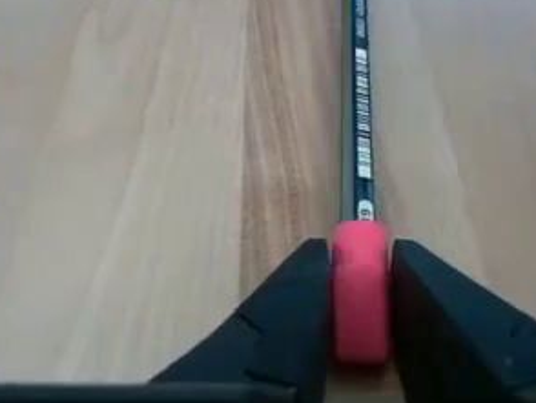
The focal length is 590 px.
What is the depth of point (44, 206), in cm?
12.9
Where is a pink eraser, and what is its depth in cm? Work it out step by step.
Position in the image: (360, 261)
Endpoints: (358, 221), (361, 365)
Span in the image = √((361 − 358)² + (365 − 221)²) = 144 px
True span ≈ 2.5 cm
Depth = focal length × true span ÷ span in the image = 590 × 2.5 ÷ 144 = 10.2 cm
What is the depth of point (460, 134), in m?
0.138
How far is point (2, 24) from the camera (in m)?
0.171
